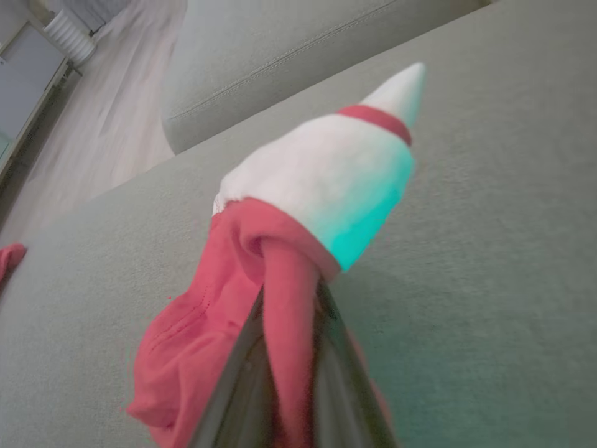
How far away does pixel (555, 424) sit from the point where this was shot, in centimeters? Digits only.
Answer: 12.8
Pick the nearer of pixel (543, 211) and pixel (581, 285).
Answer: pixel (581, 285)
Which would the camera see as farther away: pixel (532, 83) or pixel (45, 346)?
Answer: pixel (45, 346)
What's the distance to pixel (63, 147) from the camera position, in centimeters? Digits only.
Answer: 191.9
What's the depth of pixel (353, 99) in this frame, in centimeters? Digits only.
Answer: 29.9
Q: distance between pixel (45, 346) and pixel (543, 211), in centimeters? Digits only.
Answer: 46.4
